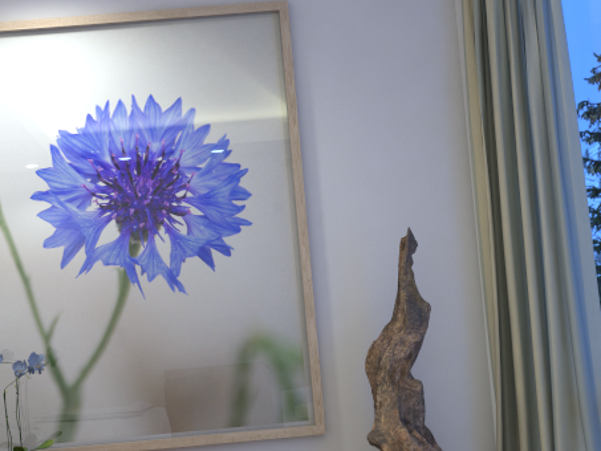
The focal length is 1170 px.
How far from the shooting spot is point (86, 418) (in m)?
3.85

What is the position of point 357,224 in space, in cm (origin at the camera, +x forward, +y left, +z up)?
(399, -19, 0)

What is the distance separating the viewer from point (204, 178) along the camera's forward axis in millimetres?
3939

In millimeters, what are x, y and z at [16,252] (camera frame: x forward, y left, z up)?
(3860, 945, -90)

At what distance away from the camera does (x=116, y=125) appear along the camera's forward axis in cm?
392

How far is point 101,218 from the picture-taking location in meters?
3.90

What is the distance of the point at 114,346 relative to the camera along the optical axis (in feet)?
12.7

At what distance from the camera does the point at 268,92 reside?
3981mm

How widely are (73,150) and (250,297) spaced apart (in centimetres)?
77

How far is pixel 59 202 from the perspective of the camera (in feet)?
12.7

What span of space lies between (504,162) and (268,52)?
0.87 meters

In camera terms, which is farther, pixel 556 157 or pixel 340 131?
pixel 340 131

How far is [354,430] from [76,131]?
1.37 metres

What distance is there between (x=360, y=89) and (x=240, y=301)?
2.71 ft

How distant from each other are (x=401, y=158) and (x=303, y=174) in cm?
34

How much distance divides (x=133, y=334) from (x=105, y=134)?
0.68 metres

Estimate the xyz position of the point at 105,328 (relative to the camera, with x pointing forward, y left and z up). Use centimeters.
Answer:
(387, 65, -34)

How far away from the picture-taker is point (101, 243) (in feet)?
12.8

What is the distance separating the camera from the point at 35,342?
3.85 meters
